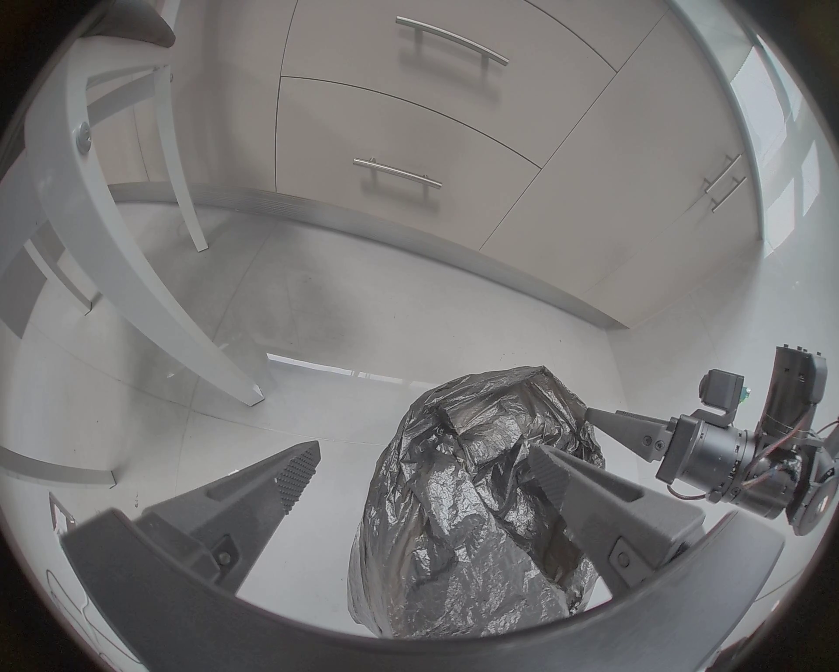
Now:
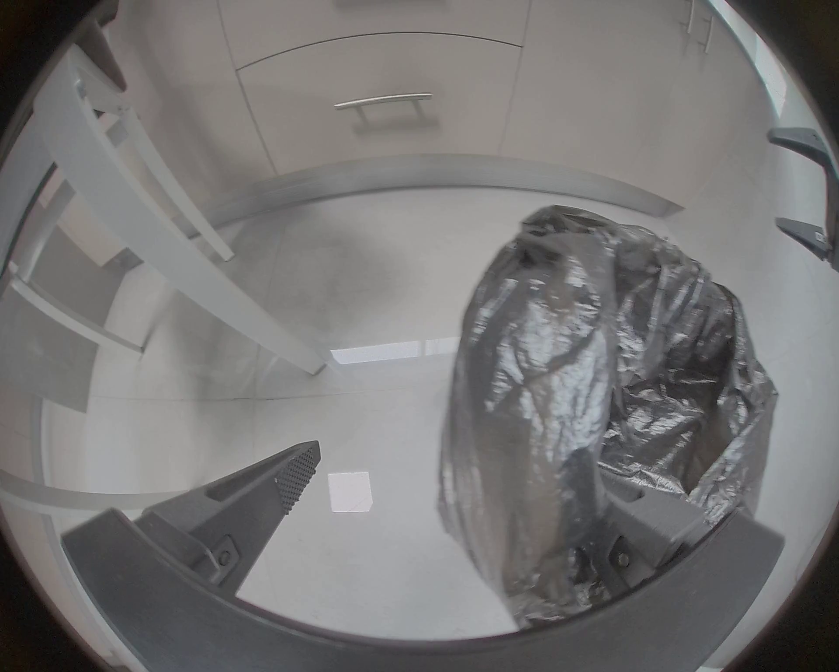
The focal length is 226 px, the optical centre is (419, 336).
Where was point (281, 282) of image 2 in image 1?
[244, 300]
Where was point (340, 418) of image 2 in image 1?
[267, 452]
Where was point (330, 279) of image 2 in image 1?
[290, 315]
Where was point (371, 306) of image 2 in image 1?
[320, 356]
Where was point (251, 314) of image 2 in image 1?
[218, 366]
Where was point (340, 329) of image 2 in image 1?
[286, 370]
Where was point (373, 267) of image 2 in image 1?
[333, 319]
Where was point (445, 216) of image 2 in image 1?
[412, 287]
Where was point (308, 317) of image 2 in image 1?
[260, 347]
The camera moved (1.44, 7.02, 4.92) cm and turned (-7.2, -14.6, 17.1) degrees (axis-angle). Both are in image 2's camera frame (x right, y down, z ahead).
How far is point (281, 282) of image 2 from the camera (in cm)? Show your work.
In image 1: (244, 300)
Lens distortion: too large to triangulate
Depth ≈ 37.9 cm
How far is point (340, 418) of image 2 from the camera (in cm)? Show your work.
In image 1: (267, 452)
Lens distortion: too large to triangulate
Depth ≈ 29.0 cm
